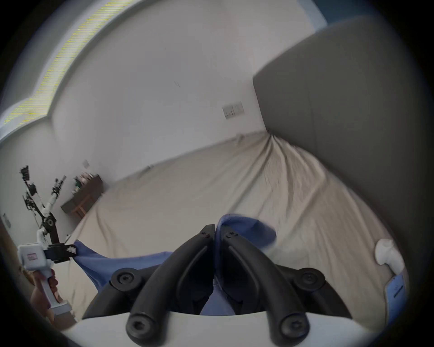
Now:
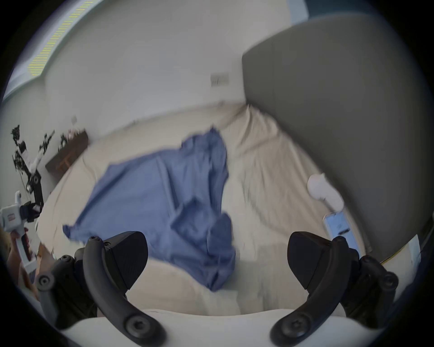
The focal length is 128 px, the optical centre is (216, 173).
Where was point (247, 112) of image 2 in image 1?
[276, 147]
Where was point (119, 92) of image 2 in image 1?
[127, 136]
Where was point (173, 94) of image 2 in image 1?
[186, 135]
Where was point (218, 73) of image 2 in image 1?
[231, 103]
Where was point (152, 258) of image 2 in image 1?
out of view
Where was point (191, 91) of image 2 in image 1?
[205, 128]
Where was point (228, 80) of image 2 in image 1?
[243, 110]
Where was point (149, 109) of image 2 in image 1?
[162, 153]
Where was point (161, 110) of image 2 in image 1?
[175, 153]
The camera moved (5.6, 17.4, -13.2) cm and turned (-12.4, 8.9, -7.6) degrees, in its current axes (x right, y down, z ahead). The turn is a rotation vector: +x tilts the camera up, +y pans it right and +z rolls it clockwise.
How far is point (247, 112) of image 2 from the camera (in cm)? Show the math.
In image 1: (276, 147)
Lens distortion: too large to triangulate
Depth ≈ 88.7 cm
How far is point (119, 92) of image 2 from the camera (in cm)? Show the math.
In image 1: (127, 136)
Lens distortion: too large to triangulate
Depth ≈ 100.1 cm
